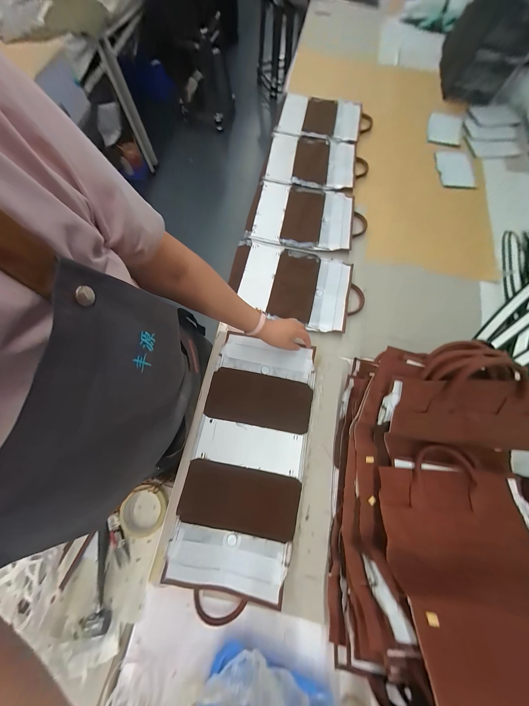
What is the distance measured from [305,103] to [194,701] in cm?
175.9

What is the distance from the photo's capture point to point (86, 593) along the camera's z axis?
0.45 metres

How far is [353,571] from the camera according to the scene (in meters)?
0.39

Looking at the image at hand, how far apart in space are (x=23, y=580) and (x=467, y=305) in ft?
3.82

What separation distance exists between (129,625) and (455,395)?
0.74 meters

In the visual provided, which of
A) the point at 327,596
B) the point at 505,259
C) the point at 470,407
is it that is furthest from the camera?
the point at 505,259

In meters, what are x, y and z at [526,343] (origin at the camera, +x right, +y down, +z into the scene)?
(0.676, -0.023, 0.582)

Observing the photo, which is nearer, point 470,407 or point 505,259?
point 470,407

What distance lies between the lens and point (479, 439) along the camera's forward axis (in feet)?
1.30

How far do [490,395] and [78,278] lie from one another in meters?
0.55

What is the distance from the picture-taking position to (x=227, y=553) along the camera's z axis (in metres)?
0.46

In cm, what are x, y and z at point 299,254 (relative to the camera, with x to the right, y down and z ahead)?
(10.7, -29.8, 68.5)

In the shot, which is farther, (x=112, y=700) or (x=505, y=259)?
(x=505, y=259)

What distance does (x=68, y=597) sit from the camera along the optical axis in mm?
441

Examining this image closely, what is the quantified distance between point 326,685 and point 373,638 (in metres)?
0.19

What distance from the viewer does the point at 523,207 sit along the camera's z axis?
871 mm

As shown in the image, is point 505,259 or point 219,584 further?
point 505,259

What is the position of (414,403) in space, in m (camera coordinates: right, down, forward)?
(0.266, 0.089, 0.399)

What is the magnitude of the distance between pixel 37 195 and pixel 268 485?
552mm

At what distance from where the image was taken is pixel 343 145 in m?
0.87

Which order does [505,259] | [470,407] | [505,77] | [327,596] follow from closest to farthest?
[470,407]
[327,596]
[505,259]
[505,77]

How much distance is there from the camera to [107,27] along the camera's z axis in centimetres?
127.6

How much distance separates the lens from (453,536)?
38.1 cm
